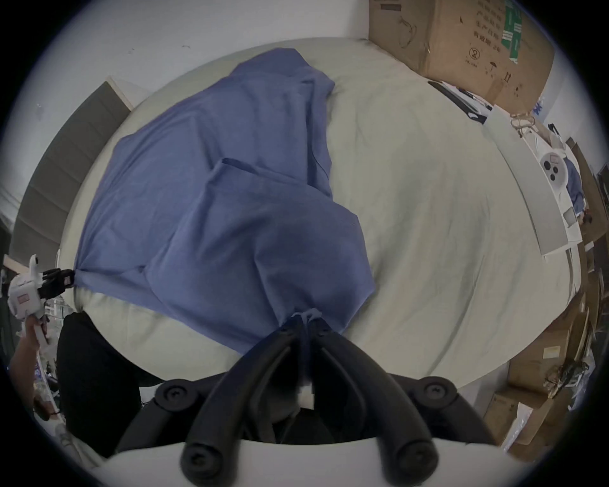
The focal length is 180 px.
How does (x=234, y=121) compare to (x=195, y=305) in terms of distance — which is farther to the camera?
(x=234, y=121)

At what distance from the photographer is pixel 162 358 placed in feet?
0.432

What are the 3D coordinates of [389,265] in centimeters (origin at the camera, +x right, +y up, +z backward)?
(6.7, -1.7, -13.1)

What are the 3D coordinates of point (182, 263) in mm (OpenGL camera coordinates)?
(-114, -18, -144)

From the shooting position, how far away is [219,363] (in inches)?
4.98

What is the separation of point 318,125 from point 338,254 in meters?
0.160

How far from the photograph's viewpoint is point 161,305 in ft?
0.460

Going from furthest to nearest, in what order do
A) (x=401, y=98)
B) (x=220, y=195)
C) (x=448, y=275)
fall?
(x=401, y=98) → (x=220, y=195) → (x=448, y=275)

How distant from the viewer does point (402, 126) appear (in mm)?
181

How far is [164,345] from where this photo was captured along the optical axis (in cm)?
13.6

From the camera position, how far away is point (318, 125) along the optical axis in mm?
187

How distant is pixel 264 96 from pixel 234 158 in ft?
0.501

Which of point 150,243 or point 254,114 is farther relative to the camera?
point 254,114

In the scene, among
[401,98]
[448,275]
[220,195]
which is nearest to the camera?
[448,275]

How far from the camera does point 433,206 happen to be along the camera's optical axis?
14.2 centimetres

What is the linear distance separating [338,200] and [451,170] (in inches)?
5.95

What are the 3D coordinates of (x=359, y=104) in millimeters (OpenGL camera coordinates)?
(79, 200, -201)

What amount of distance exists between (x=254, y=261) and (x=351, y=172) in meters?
0.121

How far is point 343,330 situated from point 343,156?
0.532ft

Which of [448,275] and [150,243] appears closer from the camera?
[448,275]

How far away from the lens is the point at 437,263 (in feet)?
0.414

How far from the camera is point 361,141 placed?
175mm

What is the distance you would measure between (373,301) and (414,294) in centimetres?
3.5
